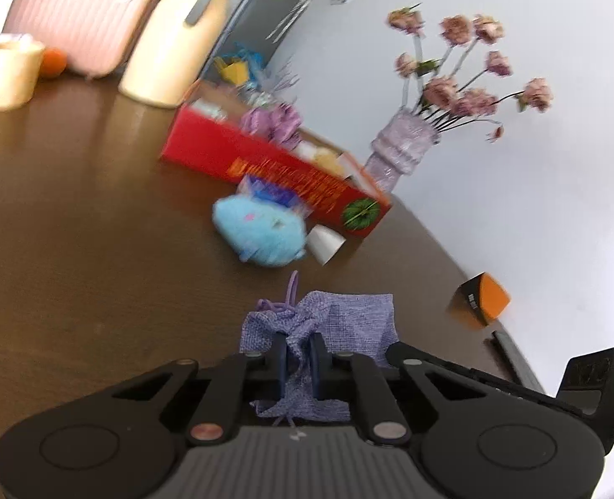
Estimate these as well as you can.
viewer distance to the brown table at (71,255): 16.8 cm
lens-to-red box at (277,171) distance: 38.3 cm
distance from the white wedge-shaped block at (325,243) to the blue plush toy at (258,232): 11.0 cm
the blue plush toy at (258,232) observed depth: 26.7 cm
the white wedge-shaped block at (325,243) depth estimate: 35.7 cm
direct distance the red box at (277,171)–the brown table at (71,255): 26.6 cm
